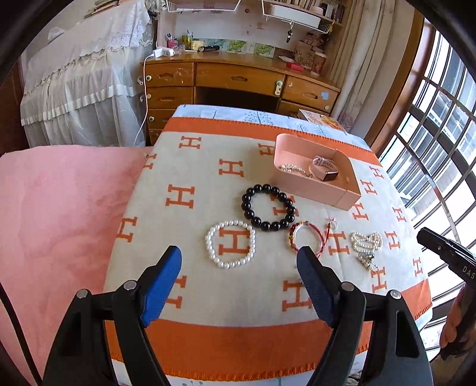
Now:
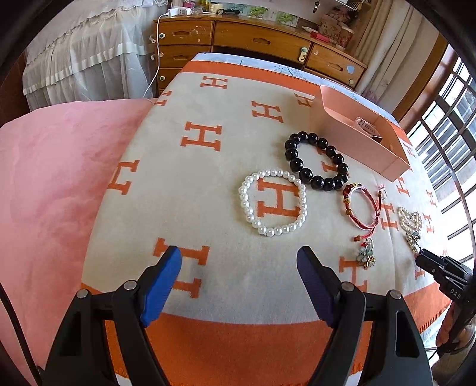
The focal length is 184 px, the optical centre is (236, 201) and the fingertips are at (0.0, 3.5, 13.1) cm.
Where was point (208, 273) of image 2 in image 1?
[187, 293]
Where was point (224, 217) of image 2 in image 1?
[195, 256]
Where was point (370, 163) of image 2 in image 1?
[321, 199]
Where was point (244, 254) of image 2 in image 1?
[209, 280]
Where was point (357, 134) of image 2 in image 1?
[304, 179]
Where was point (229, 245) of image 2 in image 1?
[199, 275]
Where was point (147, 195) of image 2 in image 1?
[144, 243]
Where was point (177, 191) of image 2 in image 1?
[164, 239]
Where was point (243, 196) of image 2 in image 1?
[208, 242]
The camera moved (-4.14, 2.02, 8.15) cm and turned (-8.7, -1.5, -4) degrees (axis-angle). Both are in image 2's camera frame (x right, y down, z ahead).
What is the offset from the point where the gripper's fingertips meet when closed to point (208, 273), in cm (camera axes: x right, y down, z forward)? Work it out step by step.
Match in image 1: (187, 293)
Lens distortion: too large to triangulate
Depth by eye ≈ 13.9 cm
Right of the camera ≈ -2.3 cm
Down from the camera ≈ 5.9 cm
Offset = (right, down, depth) − fingertips = (-2.3, 5.9, 13.9) − (0.0, 3.5, 13.1) = (-2.3, 2.4, 0.8) cm
If I closed now, would that point be between the fingertips? no
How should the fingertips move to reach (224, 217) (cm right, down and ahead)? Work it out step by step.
Match in image 1: (195, 256)
Lens distortion: too large to triangulate
Depth by eye ≈ 16.3 cm
Right of the camera = (x − centre x) × depth ÷ focal length = (224 − 236) × 16.3 ÷ 184 = -1.1 cm
Down from the camera = (y − centre y) × depth ÷ focal length = (217 − 201) × 16.3 ÷ 184 = 1.4 cm
Offset = (right, down, depth) − fingertips = (-1.1, 1.4, 16.3) − (0.0, 3.5, 13.1) = (-1.1, -2.1, 3.2) cm
If I closed now, would that point be between the fingertips? no
